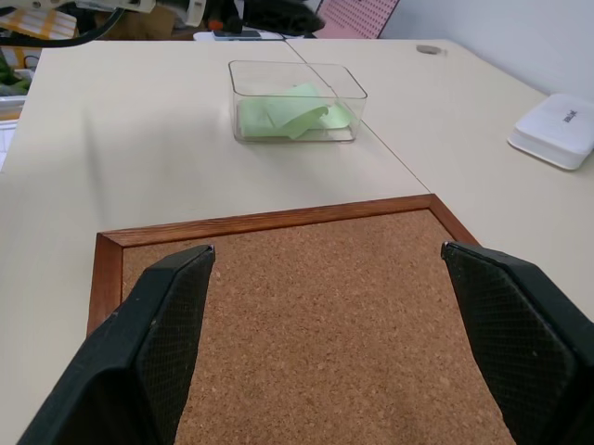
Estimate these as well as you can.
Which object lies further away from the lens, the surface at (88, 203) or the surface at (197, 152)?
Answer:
The surface at (197, 152)
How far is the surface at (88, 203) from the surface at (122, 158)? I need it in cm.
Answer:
6.9cm
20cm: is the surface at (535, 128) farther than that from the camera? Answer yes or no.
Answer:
Yes
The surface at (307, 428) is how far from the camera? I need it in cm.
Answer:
18.3cm
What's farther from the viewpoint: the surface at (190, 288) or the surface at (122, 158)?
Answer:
The surface at (122, 158)
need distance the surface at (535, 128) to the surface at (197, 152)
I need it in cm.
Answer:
40.9cm
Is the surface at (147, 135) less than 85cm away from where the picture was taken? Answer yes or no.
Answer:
Yes
